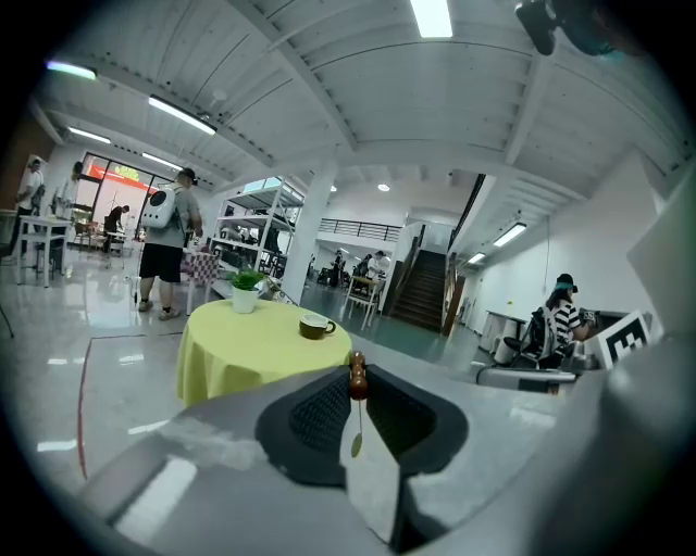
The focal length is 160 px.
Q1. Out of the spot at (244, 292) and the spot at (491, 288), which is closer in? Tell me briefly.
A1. Going with the spot at (244, 292).

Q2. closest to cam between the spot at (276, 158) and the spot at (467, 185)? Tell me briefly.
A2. The spot at (276, 158) is closer.

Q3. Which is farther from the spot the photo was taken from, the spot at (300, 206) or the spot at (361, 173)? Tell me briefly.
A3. The more distant is the spot at (361, 173).

